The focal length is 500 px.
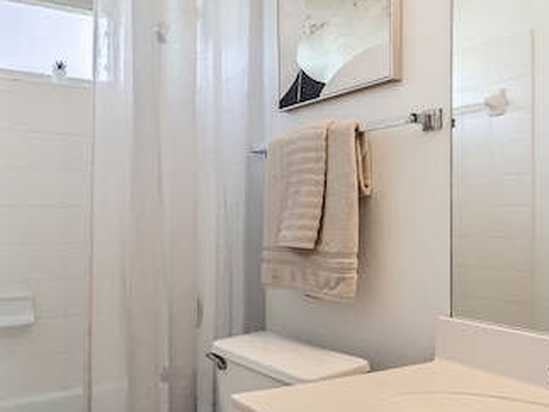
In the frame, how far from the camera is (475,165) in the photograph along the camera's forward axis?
4.00 feet

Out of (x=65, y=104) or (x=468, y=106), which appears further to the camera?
(x=65, y=104)

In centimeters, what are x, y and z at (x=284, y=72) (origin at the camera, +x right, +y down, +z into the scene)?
(2, -43, 168)

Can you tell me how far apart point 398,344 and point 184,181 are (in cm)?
77

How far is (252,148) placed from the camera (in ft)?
5.72

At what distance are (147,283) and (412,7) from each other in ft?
3.39

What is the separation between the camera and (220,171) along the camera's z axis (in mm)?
1676

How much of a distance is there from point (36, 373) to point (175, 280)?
39.3 inches

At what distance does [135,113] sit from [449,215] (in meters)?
0.90

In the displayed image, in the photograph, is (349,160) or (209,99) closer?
(349,160)

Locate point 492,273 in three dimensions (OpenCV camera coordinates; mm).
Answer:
(473, 151, 1196)

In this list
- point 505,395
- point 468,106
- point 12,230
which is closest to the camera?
point 505,395

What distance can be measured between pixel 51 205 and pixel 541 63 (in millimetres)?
1840

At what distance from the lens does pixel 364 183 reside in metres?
1.36

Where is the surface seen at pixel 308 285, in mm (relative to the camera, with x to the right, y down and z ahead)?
(86, 216, 1396)

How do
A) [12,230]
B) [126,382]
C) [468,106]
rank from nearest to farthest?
[468,106], [126,382], [12,230]

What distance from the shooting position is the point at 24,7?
2175 millimetres

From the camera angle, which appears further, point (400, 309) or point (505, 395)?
point (400, 309)

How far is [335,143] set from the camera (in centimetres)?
136

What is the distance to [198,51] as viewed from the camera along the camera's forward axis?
1.64m

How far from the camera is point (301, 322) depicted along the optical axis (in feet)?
5.34

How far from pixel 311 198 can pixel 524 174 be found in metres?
0.48

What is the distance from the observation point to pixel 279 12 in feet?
5.60
